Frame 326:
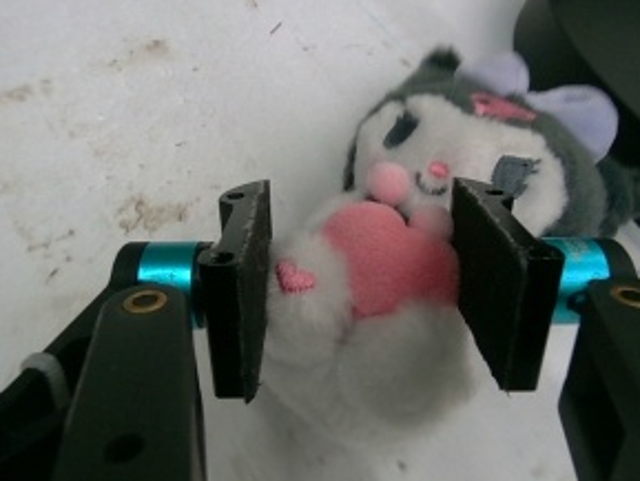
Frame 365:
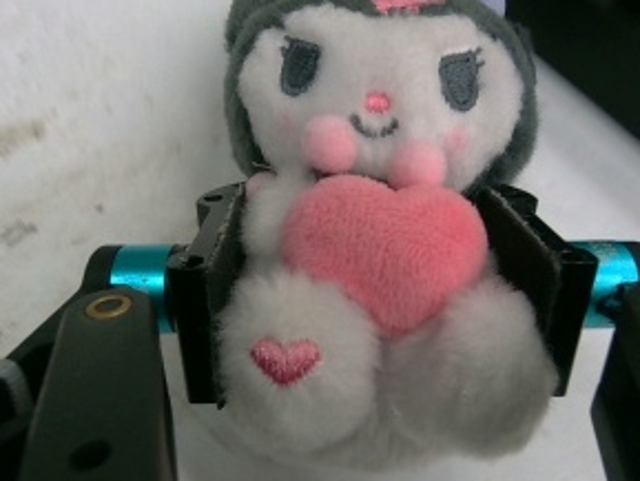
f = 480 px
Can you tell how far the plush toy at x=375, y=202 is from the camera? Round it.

The distance between the lens and the plush toy at x=375, y=202 is 3 inches.

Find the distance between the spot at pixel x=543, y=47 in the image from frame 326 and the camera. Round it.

From the lens, the spot at pixel x=543, y=47 in the image from frame 326 is about 7 inches away.

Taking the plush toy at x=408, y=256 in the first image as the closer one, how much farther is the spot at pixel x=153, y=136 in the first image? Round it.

How much farther the spot at pixel x=153, y=136 in the first image is than the plush toy at x=408, y=256 in the first image from the camera: 3 inches.

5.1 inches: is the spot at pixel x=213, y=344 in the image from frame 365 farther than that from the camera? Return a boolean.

false

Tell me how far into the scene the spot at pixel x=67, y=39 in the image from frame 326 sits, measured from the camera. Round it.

Seen from the camera, the spot at pixel x=67, y=39 in the image from frame 326 lies at a depth of 7 inches.

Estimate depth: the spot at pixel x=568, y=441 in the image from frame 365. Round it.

From where the picture was taken, the spot at pixel x=568, y=441 in the image from frame 365 is about 5 inches away.

